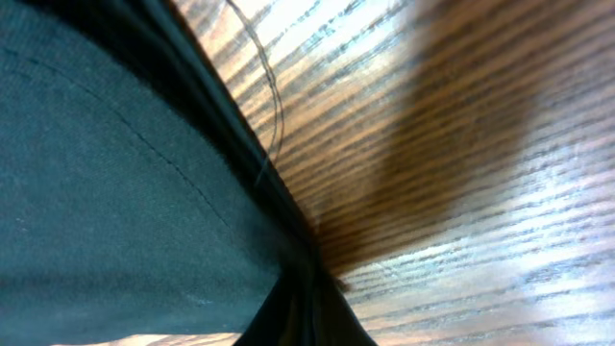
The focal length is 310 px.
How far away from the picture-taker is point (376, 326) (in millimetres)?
105

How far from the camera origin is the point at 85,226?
0.325 ft

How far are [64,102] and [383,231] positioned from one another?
3.38 inches

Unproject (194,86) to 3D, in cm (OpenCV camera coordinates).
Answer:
(-2.5, -1.9, 7.0)

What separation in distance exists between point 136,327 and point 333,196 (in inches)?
4.41

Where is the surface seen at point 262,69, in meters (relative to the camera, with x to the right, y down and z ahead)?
(-0.009, -0.021, 0.065)

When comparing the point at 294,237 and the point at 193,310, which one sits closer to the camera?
the point at 294,237

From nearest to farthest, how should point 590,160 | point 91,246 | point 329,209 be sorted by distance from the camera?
point 590,160 → point 329,209 → point 91,246

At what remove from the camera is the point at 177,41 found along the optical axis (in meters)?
0.065

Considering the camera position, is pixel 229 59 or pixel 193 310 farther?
pixel 193 310

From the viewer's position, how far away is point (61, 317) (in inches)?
5.30

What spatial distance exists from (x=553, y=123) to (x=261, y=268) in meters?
0.081

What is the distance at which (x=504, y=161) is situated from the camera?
0.062m

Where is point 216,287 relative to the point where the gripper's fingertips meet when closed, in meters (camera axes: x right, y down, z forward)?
(-0.030, 0.005, 0.011)

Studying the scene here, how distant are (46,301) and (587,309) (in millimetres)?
186

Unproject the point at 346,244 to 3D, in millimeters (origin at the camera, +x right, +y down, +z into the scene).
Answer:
(12, 20, 87)

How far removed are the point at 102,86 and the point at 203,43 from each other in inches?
1.10

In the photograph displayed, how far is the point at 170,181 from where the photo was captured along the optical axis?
0.084 m

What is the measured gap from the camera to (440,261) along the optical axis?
82 mm

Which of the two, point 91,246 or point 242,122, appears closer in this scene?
point 242,122

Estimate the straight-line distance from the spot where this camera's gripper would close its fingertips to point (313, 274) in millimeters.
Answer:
10

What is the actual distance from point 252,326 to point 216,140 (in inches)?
1.69

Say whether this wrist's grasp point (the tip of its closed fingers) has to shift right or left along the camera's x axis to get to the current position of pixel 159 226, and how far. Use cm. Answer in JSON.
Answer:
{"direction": "left", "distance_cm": 4.4}

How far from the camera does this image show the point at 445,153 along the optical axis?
64 mm

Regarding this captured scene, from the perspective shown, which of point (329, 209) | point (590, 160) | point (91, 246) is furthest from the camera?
point (91, 246)

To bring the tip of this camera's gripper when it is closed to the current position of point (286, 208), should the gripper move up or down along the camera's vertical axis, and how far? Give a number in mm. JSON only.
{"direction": "up", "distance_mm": 25}

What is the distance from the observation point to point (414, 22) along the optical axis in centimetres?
5.3
